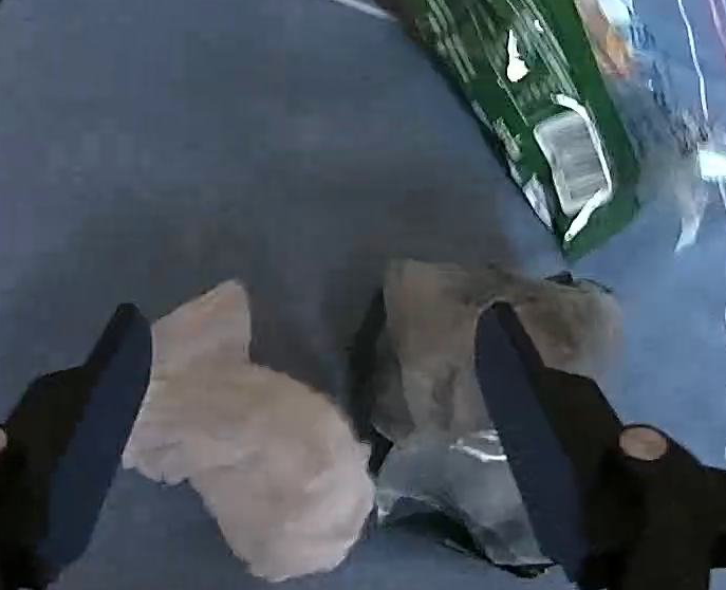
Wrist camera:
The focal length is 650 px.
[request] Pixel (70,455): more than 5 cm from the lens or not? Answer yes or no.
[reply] yes
